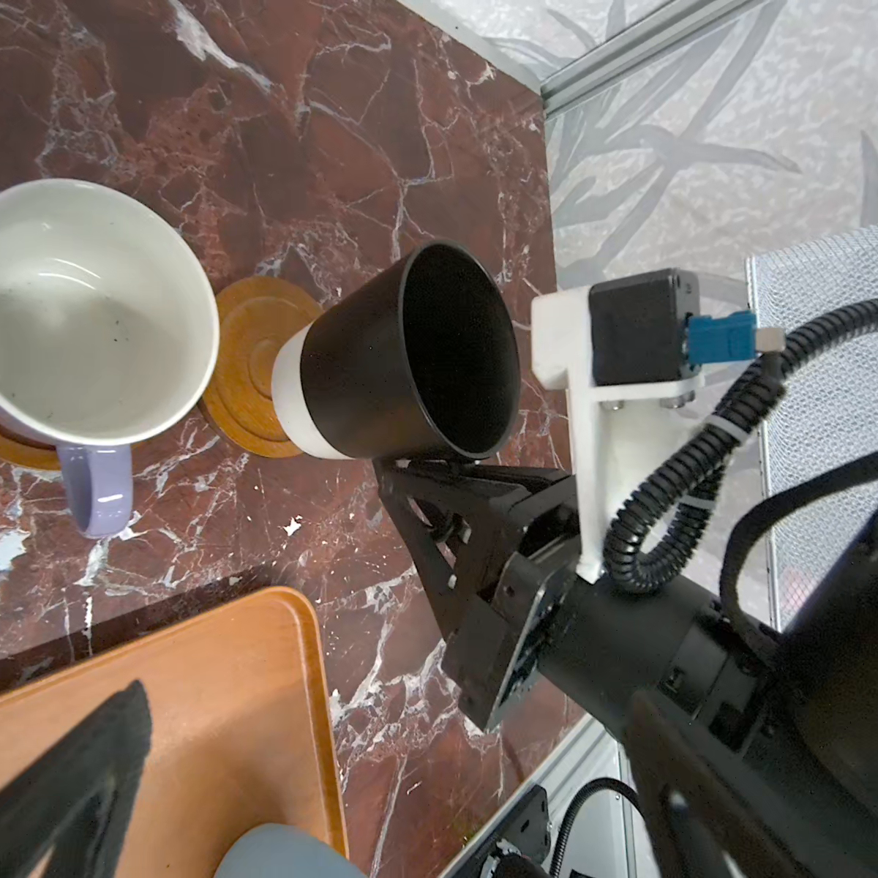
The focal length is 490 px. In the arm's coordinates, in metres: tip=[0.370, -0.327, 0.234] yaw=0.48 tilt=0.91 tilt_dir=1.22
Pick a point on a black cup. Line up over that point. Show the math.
Black cup: pixel (399, 358)
Going straight down, the gripper lands at: (84, 576)
Gap right in the image ~ 0.067 m
Gap up in the image ~ 0.088 m
Image right, in the arm's axes = (cos(yaw), sin(yaw)) = (cos(0.48), sin(0.48)) = (0.887, 0.462)
Image up, in the arm's axes = (-sin(yaw), cos(yaw)) = (-0.462, 0.887)
Move = gap right * image right + gap up * image up = 0.067 * (0.887, 0.462) + 0.088 * (-0.462, 0.887) = (0.019, 0.109) m
Goal = tip + move = (0.370, -0.327) + (0.019, 0.109) = (0.389, -0.218) m
Length of the move = sqrt(0.019**2 + 0.109**2) = 0.111 m
Lined up before moving (within 0.02 m)? 0.111 >= 0.02, so no
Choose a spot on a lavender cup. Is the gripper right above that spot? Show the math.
Lavender cup: pixel (81, 312)
Going straight down, the gripper lands at: (84, 576)
Gap right in the image ~ -0.010 m
Gap up in the image ~ 0.124 m
Image right, in the arm's axes = (cos(yaw), sin(yaw)) = (cos(0.48), sin(0.48)) = (0.887, 0.462)
Image up, in the arm's axes = (-sin(yaw), cos(yaw)) = (-0.462, 0.887)
Move = gap right * image right + gap up * image up = -0.010 * (0.887, 0.462) + 0.124 * (-0.462, 0.887) = (-0.066, 0.105) m
Goal = tip + move = (0.370, -0.327) + (-0.066, 0.105) = (0.304, -0.222) m
Length of the move = sqrt((-0.066)**2 + 0.105**2) = 0.124 m
Lined up (within 0.02 m)? 0.124 >= 0.02, so no
